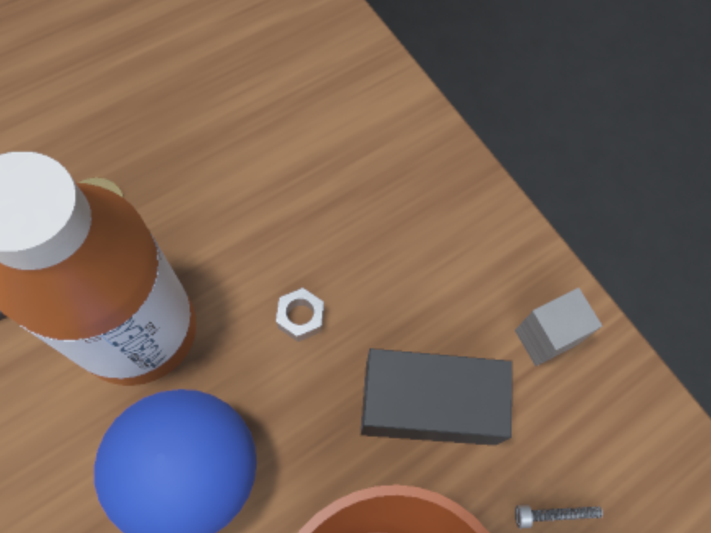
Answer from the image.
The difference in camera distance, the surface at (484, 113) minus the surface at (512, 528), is 1194 mm.
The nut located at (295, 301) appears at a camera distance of 298 mm.
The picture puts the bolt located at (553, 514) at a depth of 267 mm.
